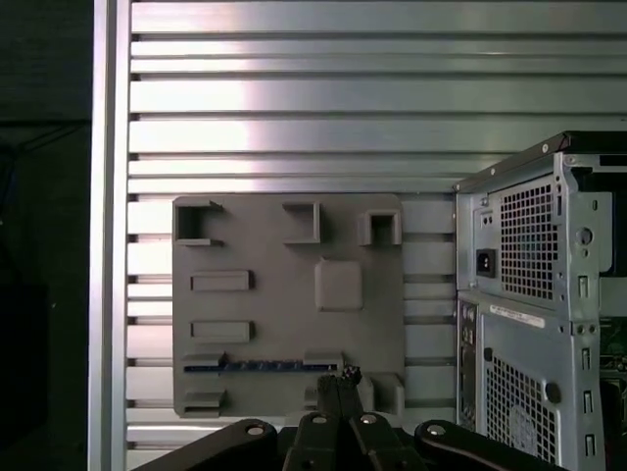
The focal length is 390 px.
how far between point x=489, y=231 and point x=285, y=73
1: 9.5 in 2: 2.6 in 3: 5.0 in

1

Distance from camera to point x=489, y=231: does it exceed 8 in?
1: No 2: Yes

2

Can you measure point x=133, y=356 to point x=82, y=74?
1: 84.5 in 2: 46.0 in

2

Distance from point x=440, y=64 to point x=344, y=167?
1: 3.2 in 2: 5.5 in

2

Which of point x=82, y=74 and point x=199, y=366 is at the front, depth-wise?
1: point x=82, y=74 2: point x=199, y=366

2

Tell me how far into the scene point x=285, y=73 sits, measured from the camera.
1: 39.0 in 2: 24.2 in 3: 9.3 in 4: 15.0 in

4

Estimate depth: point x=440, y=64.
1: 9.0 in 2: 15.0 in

2

